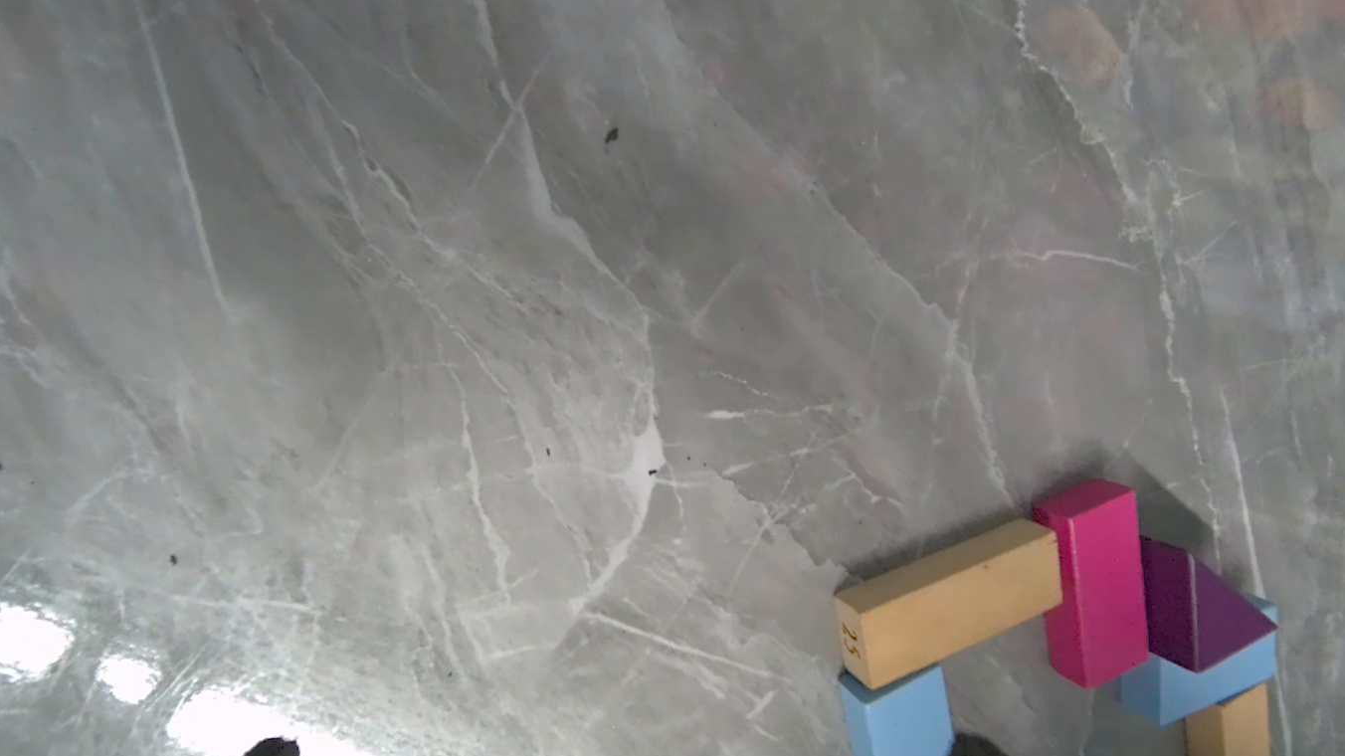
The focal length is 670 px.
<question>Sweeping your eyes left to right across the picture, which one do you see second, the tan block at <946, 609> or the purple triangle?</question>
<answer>the purple triangle</answer>
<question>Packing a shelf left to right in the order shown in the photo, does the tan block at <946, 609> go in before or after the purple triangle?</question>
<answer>before</answer>
